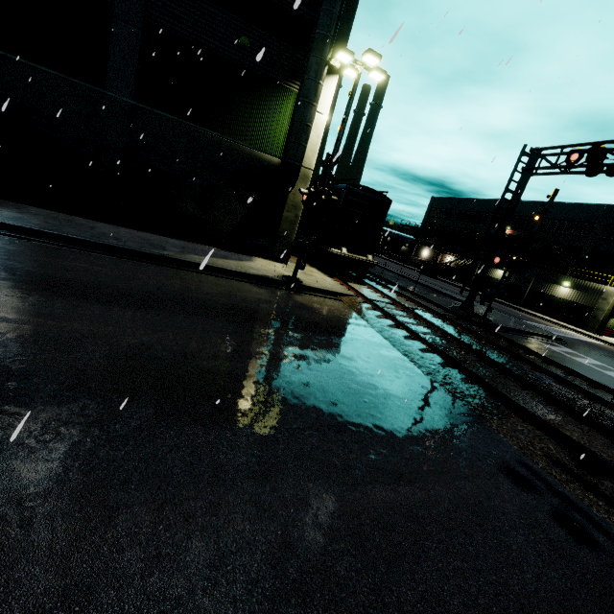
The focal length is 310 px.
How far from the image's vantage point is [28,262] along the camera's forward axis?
739 centimetres

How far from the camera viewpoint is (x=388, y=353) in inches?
337

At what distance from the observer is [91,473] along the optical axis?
2926 millimetres

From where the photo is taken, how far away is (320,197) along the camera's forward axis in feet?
38.8

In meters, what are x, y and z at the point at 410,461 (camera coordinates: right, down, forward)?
(1.49, 2.23, 4.42)

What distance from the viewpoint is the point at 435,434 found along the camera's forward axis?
5.32m

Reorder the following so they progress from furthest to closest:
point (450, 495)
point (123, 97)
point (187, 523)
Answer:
point (123, 97) → point (450, 495) → point (187, 523)

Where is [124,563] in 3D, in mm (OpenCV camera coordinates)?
(-1391, 1953, 2336)

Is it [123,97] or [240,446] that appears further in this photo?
[123,97]

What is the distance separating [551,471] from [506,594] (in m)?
3.15

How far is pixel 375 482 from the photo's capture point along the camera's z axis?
3.86 meters

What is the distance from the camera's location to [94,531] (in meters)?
2.48

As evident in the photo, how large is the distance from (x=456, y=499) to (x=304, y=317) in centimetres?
632

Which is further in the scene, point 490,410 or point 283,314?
point 283,314

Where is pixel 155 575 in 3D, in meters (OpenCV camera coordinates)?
(-1.14, 2.03, 2.32)

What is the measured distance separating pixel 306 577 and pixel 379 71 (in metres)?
17.7

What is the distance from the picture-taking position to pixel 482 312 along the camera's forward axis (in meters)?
21.6

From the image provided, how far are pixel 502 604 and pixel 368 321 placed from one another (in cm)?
845

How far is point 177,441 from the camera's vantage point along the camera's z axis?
3572mm

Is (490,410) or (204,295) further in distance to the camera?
(204,295)

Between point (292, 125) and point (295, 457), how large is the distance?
45.3 feet

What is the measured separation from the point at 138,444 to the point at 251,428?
135cm

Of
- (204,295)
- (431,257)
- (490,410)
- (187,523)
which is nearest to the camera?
(187,523)
